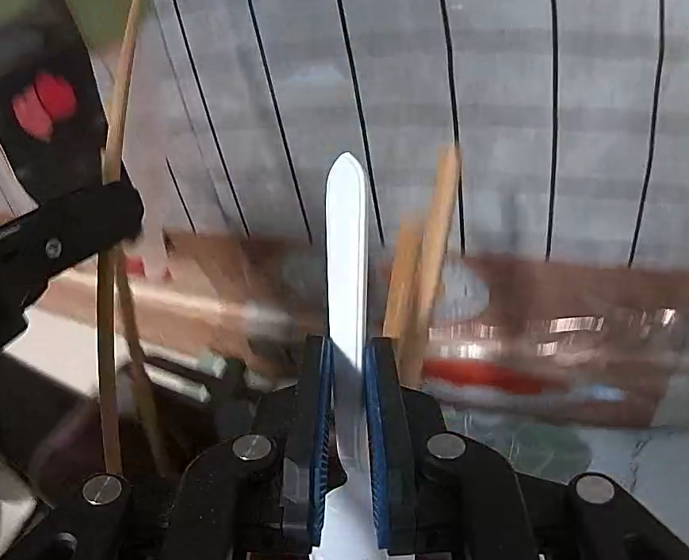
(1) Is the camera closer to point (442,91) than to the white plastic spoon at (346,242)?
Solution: no
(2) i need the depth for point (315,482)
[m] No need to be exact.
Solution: 0.08 m
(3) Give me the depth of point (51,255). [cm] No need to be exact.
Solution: 11 cm
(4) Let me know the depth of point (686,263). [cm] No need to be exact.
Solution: 18 cm
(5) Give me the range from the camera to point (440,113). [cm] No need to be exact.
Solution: 19 cm
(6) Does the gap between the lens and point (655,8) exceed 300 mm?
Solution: no
